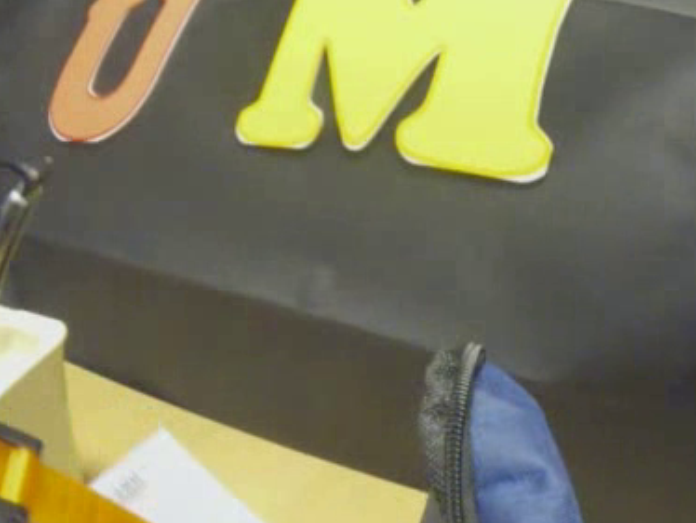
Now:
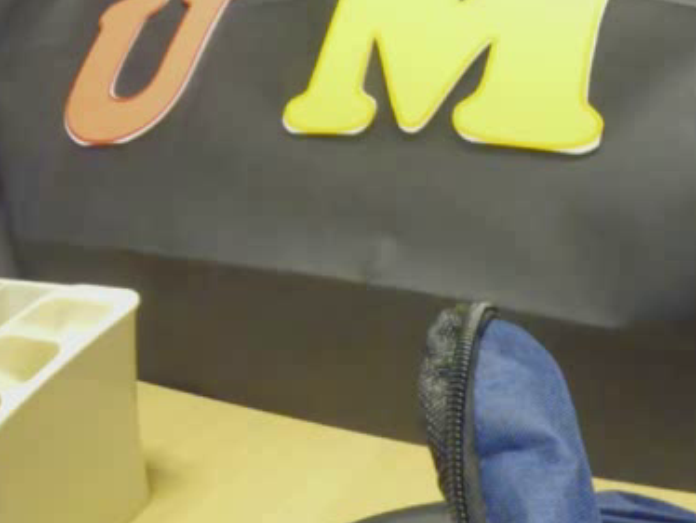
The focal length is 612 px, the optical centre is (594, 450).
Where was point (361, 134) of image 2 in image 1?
[307, 149]
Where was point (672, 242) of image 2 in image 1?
[617, 290]
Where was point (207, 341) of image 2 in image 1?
[159, 356]
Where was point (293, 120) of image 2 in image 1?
[245, 129]
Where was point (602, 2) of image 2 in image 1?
[562, 8]
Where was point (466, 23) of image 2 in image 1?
[416, 29]
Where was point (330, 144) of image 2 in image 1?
[277, 157]
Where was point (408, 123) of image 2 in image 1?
[352, 140]
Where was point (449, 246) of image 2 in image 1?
[385, 278]
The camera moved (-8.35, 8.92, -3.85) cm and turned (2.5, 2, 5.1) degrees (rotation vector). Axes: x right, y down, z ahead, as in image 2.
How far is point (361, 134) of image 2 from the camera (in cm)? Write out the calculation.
Match in image 1: (307, 149)
Lens distortion: too large to triangulate
Depth: about 52.7 cm
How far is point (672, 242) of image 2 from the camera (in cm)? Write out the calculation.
Match in image 1: (617, 290)
Lens distortion: too large to triangulate
Depth: about 53.4 cm
